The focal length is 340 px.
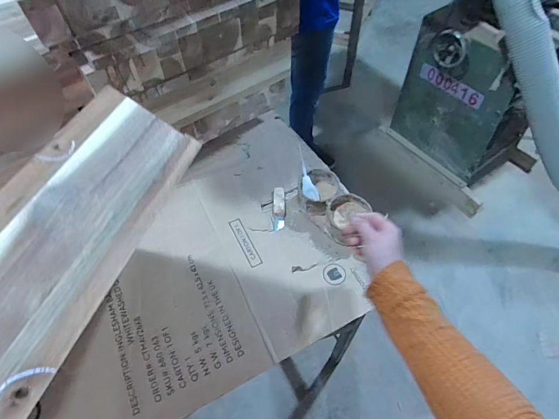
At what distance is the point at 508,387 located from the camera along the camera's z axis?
0.345 m

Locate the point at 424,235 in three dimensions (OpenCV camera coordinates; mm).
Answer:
(633, 112, 1505)

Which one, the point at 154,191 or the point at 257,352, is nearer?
the point at 154,191

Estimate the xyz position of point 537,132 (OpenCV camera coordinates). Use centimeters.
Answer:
(89.2, -26.7, 119.0)

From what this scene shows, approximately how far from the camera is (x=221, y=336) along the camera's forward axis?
1.814ft

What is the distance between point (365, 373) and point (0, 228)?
1238mm

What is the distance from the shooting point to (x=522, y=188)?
166.5cm

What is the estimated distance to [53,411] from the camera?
501 millimetres

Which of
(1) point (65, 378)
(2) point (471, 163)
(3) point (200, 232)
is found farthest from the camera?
(2) point (471, 163)

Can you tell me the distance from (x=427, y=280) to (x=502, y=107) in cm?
73.2

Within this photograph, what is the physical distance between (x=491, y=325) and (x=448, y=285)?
0.700ft

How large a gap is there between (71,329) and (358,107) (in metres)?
2.090

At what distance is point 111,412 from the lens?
0.495 m

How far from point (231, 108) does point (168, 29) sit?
0.840 ft

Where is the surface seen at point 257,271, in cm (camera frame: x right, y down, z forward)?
(-4.0, 11.0, 61.3)

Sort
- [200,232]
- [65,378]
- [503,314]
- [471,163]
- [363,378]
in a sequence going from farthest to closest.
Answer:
[471,163], [503,314], [363,378], [200,232], [65,378]

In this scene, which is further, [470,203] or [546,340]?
[470,203]

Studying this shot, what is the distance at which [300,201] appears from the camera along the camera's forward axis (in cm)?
70.0

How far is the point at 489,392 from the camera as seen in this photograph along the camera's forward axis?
1.123 ft

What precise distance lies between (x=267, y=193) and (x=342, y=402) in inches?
35.40

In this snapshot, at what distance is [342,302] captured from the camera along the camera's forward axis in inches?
23.00

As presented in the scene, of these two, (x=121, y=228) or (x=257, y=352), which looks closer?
(x=121, y=228)

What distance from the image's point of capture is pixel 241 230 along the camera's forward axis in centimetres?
66.3
